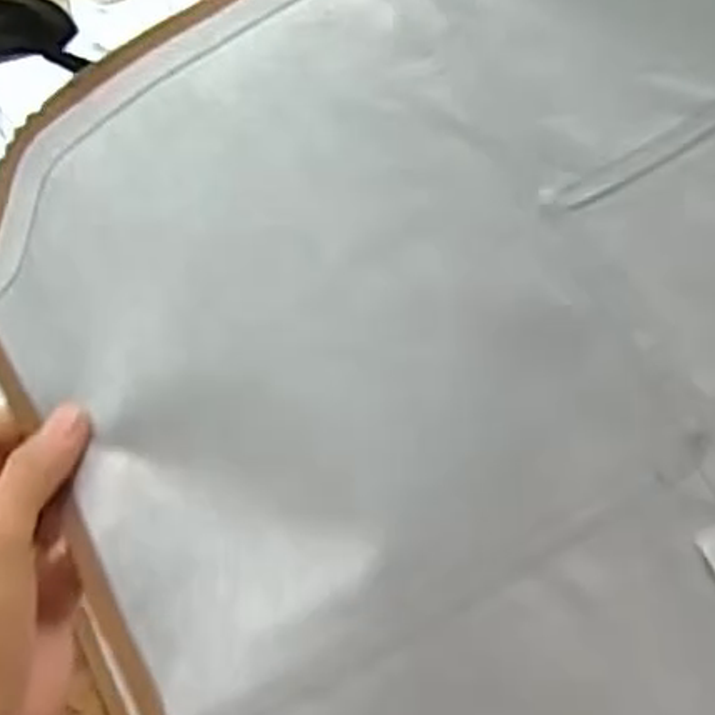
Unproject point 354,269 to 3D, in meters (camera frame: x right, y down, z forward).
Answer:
(-0.001, -0.030, 0.369)

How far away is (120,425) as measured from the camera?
37.5 centimetres

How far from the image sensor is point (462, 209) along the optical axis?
14.83 inches

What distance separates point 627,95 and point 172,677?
259mm

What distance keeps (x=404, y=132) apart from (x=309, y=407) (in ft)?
0.343

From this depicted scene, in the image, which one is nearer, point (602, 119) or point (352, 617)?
point (352, 617)

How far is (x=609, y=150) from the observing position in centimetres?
38.8

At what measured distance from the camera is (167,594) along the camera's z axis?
35.4 centimetres

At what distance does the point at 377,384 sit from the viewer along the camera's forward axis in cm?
36.0

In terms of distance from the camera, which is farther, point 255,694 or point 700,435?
point 700,435

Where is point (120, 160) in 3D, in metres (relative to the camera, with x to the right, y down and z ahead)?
(-0.086, -0.071, 0.392)

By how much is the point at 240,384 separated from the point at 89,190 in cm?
9.7

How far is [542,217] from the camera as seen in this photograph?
37.9 cm

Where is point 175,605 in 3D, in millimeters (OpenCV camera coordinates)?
(-60, 83, 352)

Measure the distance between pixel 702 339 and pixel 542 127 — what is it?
94 mm

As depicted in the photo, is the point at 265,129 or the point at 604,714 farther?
the point at 265,129

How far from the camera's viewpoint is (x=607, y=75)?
0.396 m

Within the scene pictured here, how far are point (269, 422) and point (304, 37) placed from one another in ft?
0.469

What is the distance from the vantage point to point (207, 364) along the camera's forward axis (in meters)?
0.364

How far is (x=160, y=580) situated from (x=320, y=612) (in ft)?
0.183

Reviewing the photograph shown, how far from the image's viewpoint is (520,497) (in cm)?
35.7
